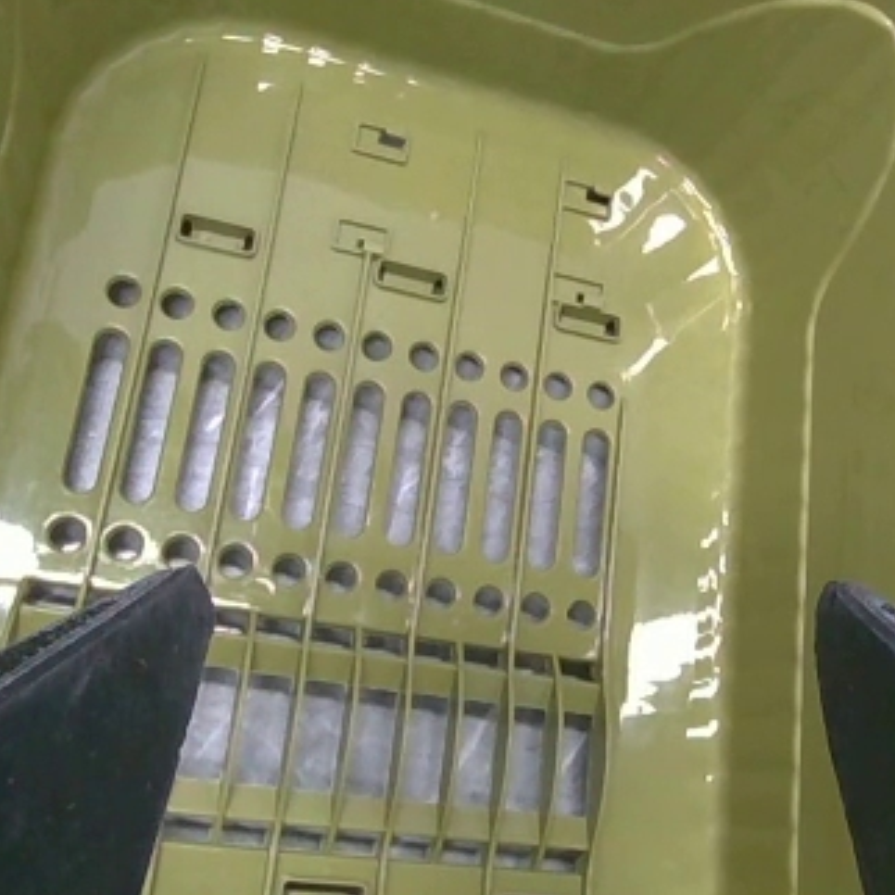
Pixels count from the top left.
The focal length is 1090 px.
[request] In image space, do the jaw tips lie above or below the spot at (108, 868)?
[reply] Above.
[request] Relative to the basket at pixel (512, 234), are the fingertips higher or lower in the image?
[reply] Lower.
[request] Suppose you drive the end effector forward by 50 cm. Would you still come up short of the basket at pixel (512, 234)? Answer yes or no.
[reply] No.
